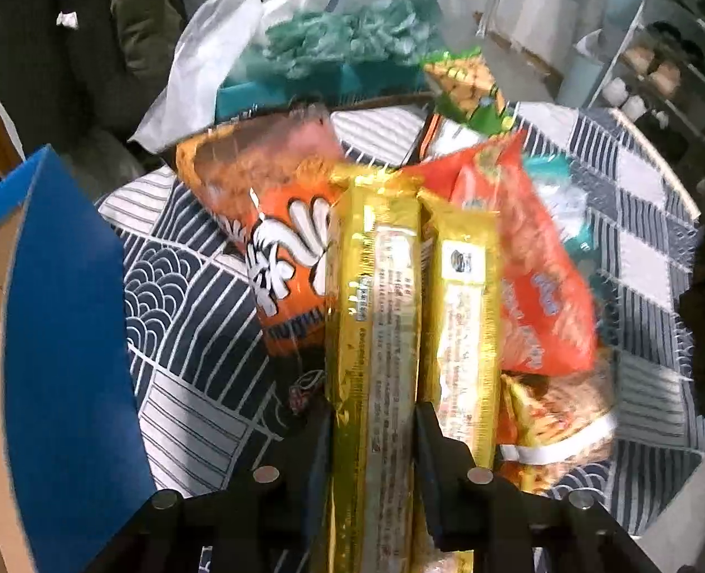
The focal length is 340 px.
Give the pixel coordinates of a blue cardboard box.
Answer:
(66, 304)

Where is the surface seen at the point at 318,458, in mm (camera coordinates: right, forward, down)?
(-10, 82, 45)

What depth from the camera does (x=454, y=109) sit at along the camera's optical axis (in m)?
0.246

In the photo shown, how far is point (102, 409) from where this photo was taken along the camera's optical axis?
0.130 meters

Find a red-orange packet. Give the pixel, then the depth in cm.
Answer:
(528, 270), 15.5 cm

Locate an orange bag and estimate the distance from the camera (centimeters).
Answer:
[283, 237], 14.0 centimeters

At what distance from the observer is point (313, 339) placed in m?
0.140

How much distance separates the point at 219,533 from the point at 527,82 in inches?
62.89

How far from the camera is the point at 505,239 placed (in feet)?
0.537

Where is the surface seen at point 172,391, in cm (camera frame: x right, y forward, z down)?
(-10.2, 16.6, 5.6)

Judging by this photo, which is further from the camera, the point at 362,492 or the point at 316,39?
the point at 316,39

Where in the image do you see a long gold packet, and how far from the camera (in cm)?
[372,371], 10.8 cm

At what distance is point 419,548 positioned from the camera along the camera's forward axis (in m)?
0.093

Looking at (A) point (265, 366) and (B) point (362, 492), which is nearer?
(B) point (362, 492)

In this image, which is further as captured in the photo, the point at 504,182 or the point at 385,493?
the point at 504,182

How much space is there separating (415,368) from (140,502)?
15.4cm

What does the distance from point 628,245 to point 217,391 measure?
372 mm

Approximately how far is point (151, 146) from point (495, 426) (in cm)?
45.8

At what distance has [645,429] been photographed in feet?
0.527

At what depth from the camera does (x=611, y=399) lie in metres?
0.130

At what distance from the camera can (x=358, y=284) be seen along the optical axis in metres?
0.118
